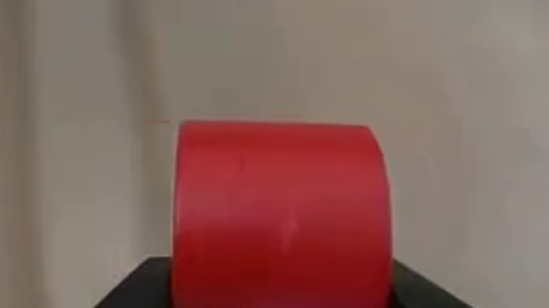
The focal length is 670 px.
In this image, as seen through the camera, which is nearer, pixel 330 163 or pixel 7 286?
pixel 330 163

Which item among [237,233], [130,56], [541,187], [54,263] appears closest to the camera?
[237,233]

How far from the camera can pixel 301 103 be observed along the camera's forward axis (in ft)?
0.61

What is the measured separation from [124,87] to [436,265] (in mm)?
116

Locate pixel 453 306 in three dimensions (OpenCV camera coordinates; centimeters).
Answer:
(2.2, 1.9, 8.6)

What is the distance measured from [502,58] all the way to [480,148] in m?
0.02

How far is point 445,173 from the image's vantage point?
16.3 centimetres

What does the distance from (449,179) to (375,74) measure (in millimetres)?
36

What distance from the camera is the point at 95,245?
19.5cm

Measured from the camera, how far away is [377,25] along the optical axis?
0.614 feet

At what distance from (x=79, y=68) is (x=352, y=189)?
0.16m

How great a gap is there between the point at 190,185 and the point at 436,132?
9.2cm

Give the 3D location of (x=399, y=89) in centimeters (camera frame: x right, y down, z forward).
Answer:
(3.2, -1.7, 17.7)

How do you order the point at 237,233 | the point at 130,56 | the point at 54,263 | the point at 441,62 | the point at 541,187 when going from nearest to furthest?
the point at 237,233
the point at 541,187
the point at 441,62
the point at 54,263
the point at 130,56

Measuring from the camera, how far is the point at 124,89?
0.22m

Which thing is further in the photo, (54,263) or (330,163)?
(54,263)

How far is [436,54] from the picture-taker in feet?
0.58

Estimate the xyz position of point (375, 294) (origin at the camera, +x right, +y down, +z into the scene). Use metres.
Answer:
(0.013, 0.019, 0.091)

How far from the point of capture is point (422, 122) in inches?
6.72

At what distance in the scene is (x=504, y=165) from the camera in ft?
0.52

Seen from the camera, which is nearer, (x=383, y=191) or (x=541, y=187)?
(x=383, y=191)

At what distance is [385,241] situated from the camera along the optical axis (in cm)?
9.2

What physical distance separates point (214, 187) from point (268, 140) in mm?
12
